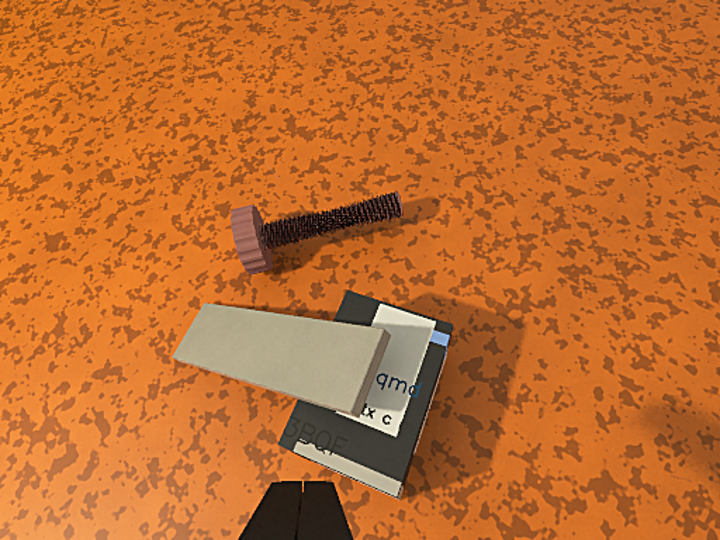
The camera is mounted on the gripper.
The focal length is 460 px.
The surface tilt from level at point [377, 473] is 0 deg.
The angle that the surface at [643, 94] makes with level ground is 0 deg.
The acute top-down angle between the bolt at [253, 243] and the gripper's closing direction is 12 deg.
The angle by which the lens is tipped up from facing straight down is 29 deg.
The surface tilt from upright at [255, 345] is 62 deg.
